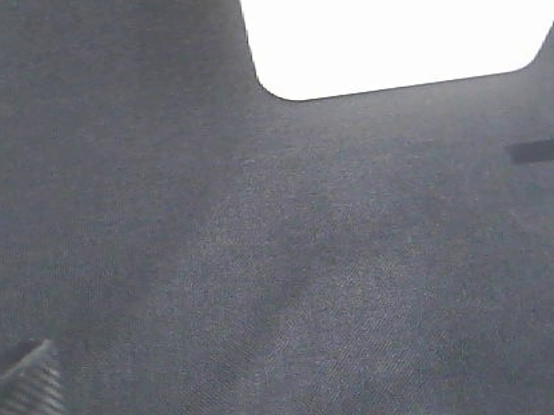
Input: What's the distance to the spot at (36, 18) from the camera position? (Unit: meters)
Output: 0.552m.
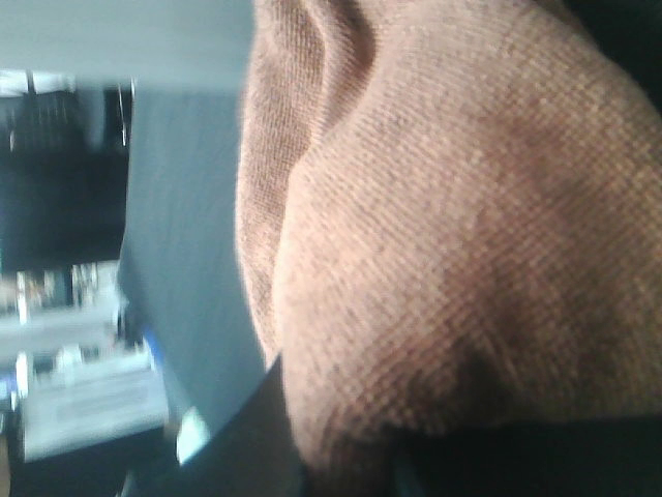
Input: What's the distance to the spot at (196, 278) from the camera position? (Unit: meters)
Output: 0.385m.
